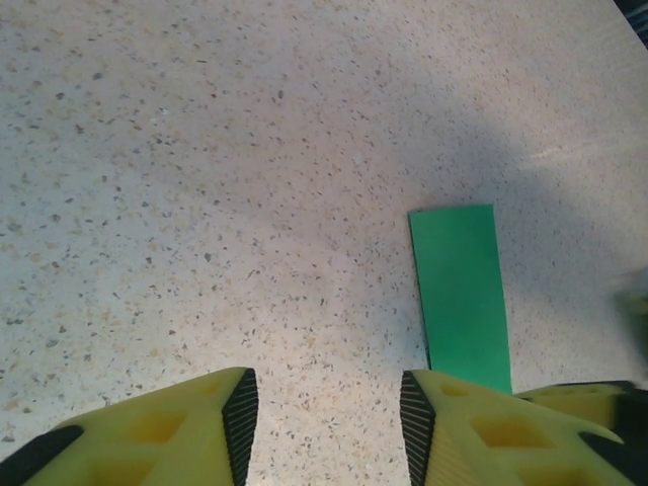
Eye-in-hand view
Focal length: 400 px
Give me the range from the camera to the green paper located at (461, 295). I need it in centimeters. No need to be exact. 31cm
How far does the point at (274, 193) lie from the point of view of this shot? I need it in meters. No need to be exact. 0.22m
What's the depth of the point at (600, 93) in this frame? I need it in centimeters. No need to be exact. 49cm
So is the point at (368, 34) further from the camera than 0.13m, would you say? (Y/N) Y
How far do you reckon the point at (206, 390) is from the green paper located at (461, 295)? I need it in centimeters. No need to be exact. 26cm
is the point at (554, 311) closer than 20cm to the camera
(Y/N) N
